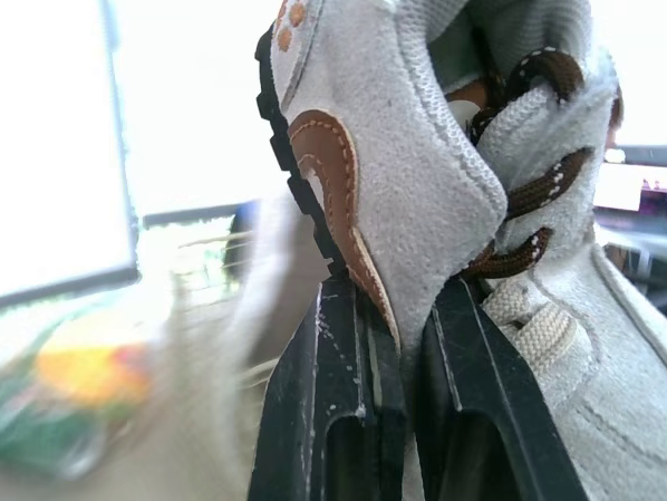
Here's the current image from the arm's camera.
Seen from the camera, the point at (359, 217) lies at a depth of 73 millimeters.
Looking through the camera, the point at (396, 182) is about 67 millimeters away.
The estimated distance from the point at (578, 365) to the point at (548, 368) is 7 millimeters.
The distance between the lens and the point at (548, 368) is 80 millimeters.
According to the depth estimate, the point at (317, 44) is 81 millimeters from the camera.
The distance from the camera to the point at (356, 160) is 73 millimeters.
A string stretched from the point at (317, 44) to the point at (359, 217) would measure 34 millimeters.
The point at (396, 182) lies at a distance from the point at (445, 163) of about 8 millimeters.
